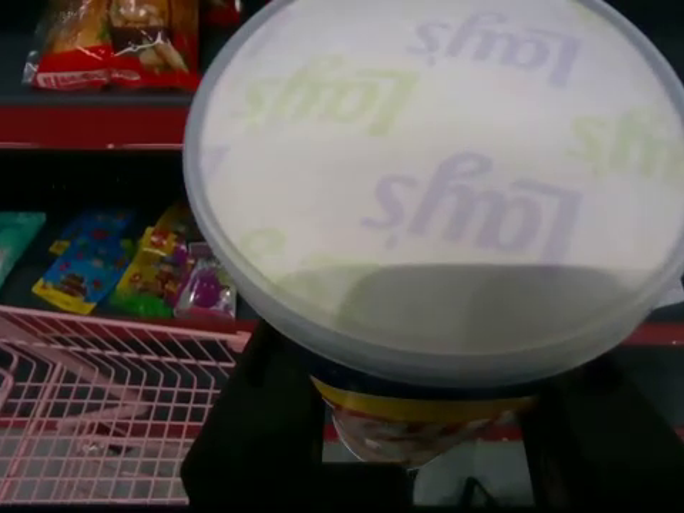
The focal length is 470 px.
Out of the surface at [109, 244] and the surface at [184, 84], which one is the farther away?
surface at [109, 244]
How far into the scene is the surface at [130, 96], counting from the camera? Report lengths in millimeters. A rough figure will do. Number only.
471
What's the depth to the surface at [140, 215]? Report lengths in millimeters. A rough figure will do. Number only.
931
Work out whether the surface at [32, 267] or the surface at [33, 30] is the more distant one.
surface at [32, 267]
How far off is the surface at [74, 361] from whoever took this picture? Report lengths in millimeters. A rough figure will do. Number only.
694
